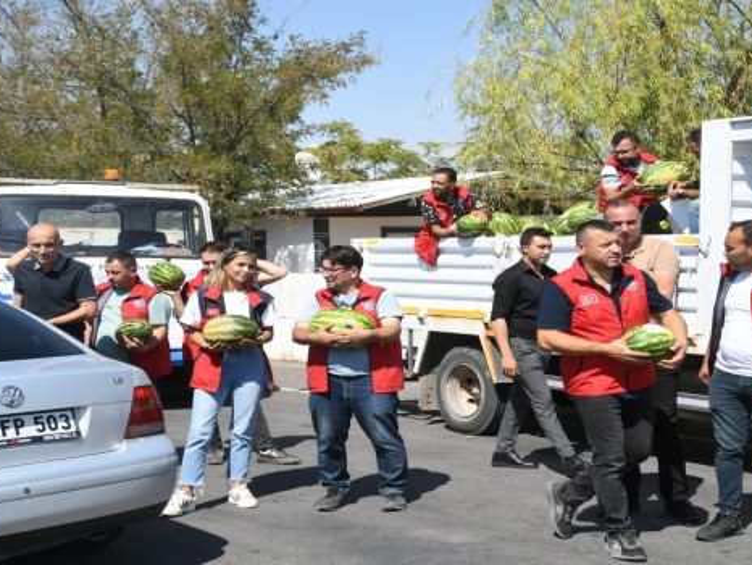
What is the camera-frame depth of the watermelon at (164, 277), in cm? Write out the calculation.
Opposite edges: (147, 275), (185, 275)
Real size across the line of sight ≈ 30.9 cm
Apparent size = 185 - 147 = 38 px
Focal length ≈ 1180 px
Depth = focal length · real size / apparent size = 1180 · 30.9 / 38 = 959.5 cm
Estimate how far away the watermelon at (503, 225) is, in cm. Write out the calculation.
Opposite edges: (488, 226), (521, 226)
Real size across the line of sight ≈ 28.6 cm
Apparent size = 521 - 488 = 33 px
Depth = focal length · real size / apparent size = 1180 · 28.6 / 33 = 1022.7 cm
